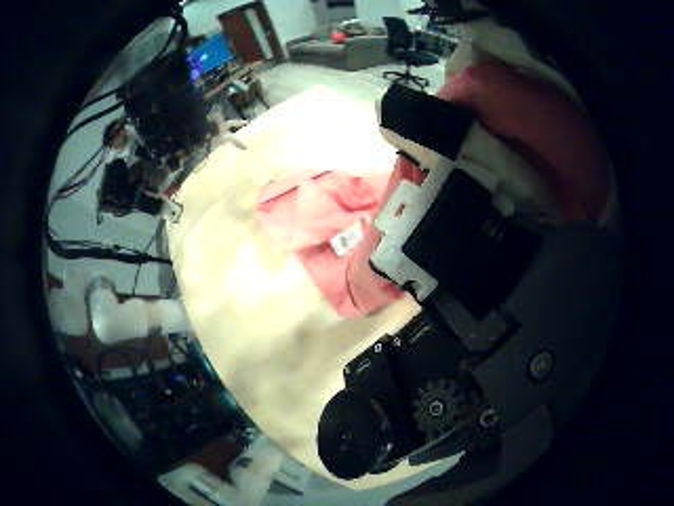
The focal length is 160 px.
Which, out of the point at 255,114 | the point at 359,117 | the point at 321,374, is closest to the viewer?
the point at 321,374

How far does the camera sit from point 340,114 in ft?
1.187

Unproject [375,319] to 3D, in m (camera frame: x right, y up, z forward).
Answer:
(0.075, -0.120, 0.252)

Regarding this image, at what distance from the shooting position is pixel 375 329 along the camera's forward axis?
0.813 feet

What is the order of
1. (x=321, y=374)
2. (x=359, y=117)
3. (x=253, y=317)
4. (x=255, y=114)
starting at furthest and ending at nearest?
(x=255, y=114), (x=359, y=117), (x=253, y=317), (x=321, y=374)

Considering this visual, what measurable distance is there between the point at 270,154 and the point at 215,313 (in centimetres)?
41.2

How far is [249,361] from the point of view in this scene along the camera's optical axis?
0.265 metres

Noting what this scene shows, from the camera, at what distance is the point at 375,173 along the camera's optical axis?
0.297 metres

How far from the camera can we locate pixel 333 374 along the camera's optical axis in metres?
0.240

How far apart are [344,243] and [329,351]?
0.191 m

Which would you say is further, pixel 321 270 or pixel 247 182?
pixel 247 182

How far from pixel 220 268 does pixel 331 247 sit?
0.874 feet

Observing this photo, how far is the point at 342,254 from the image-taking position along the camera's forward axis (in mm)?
260

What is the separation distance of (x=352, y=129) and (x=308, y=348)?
0.500 m

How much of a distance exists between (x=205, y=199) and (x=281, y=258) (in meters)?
0.323

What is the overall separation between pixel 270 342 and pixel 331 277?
180mm

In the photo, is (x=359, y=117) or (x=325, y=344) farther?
(x=359, y=117)

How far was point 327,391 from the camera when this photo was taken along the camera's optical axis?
233mm

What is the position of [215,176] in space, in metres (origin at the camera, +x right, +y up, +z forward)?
(-0.351, 0.220, 0.385)

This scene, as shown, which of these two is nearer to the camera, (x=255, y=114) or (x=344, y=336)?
(x=344, y=336)

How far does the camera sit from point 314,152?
340 millimetres

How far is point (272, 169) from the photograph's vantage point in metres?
0.348

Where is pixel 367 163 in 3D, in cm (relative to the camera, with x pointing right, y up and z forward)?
(7.6, 18.3, 31.0)
